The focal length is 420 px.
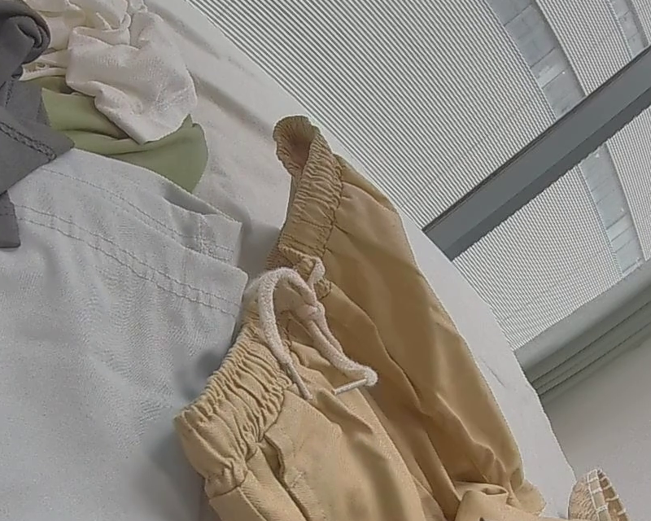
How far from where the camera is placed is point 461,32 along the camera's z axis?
1.221 m

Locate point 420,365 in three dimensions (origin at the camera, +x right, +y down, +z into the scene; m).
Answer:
(0.065, 0.069, 0.278)

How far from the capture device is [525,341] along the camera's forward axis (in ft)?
6.213

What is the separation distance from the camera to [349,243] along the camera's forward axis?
275 mm

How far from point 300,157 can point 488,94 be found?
1273 mm

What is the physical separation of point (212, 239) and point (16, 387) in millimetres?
132

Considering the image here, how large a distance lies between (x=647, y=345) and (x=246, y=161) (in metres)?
2.190

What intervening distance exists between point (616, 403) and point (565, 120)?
1287 mm

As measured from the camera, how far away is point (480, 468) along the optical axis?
29.5 centimetres

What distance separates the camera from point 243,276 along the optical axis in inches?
8.49

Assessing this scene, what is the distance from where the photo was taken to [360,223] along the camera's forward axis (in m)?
0.280

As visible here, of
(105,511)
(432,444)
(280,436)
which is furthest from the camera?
(432,444)

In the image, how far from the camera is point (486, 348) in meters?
0.886

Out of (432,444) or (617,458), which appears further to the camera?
(617,458)

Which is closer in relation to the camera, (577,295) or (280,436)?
(280,436)

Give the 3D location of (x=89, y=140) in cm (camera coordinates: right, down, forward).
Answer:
(-11.9, -6.5, 19.5)

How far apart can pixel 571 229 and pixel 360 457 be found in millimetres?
1705

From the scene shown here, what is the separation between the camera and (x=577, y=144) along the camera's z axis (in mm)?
1348

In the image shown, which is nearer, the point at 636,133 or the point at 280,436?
the point at 280,436

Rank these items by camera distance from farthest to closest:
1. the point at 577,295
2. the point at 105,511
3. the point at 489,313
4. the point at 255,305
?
the point at 577,295 → the point at 489,313 → the point at 255,305 → the point at 105,511

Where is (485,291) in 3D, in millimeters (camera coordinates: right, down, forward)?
(654, 113, 1688)

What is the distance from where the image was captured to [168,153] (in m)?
0.258

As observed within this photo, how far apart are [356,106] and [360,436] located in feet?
4.105
